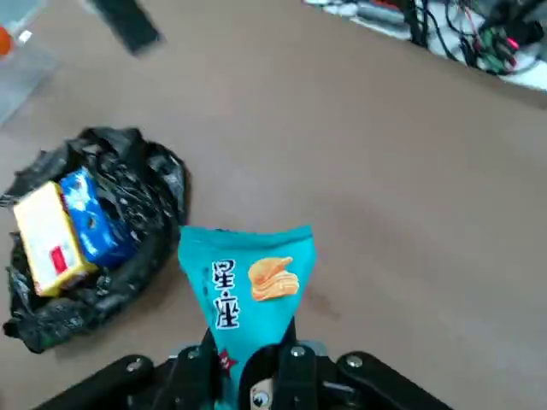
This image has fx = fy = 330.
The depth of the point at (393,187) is 21in.
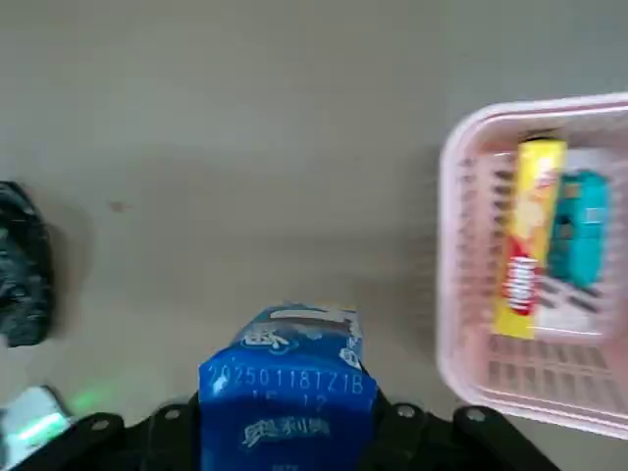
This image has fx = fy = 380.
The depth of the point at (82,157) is 30in.
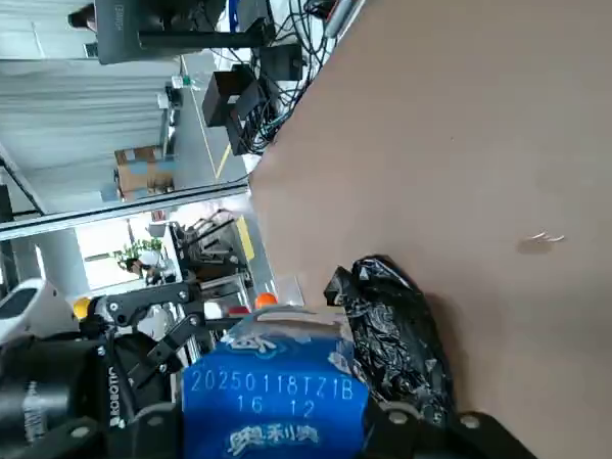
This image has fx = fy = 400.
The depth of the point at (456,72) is 22in.
